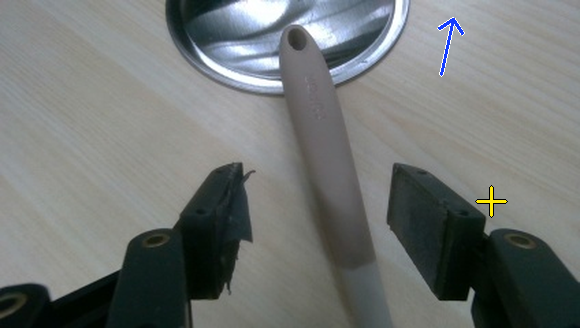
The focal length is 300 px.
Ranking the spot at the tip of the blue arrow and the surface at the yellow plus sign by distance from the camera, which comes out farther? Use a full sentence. Of the spot at the tip of the blue arrow and the surface at the yellow plus sign, the one farther from the camera is the spot at the tip of the blue arrow.
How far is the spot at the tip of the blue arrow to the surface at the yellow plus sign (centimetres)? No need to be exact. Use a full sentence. A straight line from the spot at the tip of the blue arrow to the surface at the yellow plus sign would be 11 centimetres long.
